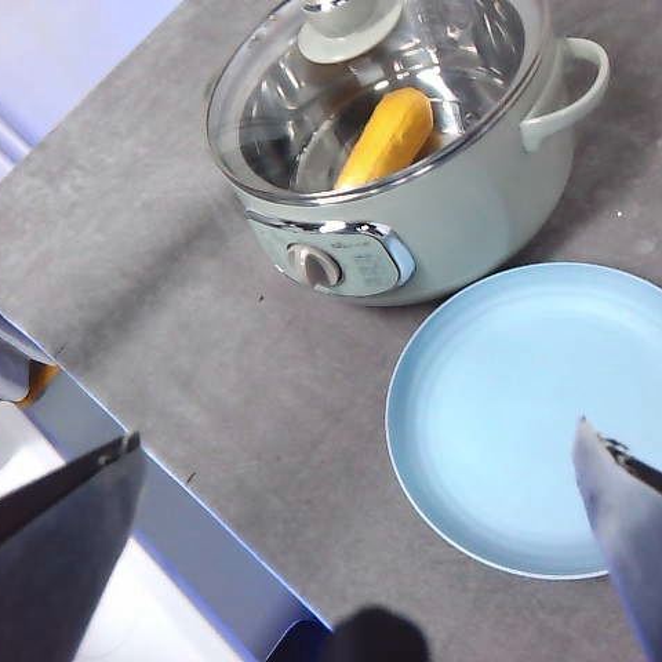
If the camera were rotated 180 degrees about its viewing axis, would the lid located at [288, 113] appear to the right of the gripper?
=> yes
If a text caption were centered exactly between the lid and the corn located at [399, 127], on which side of the caption would the corn be: left or right?
=> right
